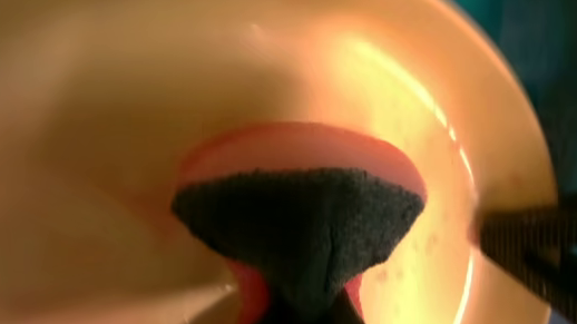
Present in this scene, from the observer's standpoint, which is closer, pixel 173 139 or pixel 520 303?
pixel 173 139

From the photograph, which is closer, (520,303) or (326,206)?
(326,206)

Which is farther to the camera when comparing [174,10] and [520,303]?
[520,303]

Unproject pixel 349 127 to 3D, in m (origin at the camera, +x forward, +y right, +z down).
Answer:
(0.099, 0.017, -0.009)

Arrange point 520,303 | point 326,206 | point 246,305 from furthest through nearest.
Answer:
point 520,303 > point 246,305 > point 326,206

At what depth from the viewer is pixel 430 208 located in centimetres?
11.1

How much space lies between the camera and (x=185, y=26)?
0.277ft

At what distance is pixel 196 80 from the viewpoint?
8.9 cm

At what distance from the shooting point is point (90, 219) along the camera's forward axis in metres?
0.092

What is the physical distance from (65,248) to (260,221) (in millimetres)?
52

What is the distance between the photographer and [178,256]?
9.8 centimetres

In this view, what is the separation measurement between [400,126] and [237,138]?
1.80 inches

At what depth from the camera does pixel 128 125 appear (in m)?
0.089

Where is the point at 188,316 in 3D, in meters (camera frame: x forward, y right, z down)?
(0.101, -0.028, 0.043)

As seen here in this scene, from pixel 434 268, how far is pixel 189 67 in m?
0.097

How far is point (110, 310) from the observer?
0.321ft

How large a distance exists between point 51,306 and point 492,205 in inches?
5.06

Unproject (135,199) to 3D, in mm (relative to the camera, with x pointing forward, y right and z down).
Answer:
(93, -38, 10)

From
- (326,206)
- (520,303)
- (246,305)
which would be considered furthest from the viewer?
(520,303)

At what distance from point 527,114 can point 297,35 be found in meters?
0.071

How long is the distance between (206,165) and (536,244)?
0.306ft

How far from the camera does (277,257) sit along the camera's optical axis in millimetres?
79

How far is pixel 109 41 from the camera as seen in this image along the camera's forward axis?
8.3cm
